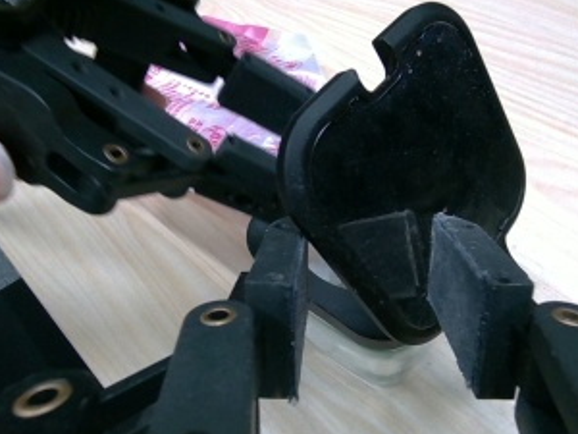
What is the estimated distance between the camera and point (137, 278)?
0.254 m

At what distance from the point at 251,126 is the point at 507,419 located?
201mm

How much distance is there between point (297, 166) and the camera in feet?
0.318

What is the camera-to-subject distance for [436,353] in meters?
0.196

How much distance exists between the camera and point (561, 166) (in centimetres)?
23.9

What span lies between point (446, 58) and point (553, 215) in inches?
6.67

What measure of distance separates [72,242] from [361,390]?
20.0 centimetres

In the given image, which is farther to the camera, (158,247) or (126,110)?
(158,247)

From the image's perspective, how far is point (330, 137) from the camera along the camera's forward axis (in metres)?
0.097

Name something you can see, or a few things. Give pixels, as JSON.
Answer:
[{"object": "lid", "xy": [409, 135]}]

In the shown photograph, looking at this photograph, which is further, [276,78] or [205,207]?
[205,207]

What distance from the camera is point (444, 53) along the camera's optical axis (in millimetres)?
101

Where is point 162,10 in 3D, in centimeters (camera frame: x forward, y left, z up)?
(14.3, 4.1, 6.8)

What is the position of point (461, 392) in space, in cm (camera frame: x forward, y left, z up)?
(18.5, -8.0, -8.1)

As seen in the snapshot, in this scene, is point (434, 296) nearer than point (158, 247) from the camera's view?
Yes

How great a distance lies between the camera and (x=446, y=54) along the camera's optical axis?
101mm

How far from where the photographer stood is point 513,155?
13.7 cm

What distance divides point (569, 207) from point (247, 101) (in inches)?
7.49
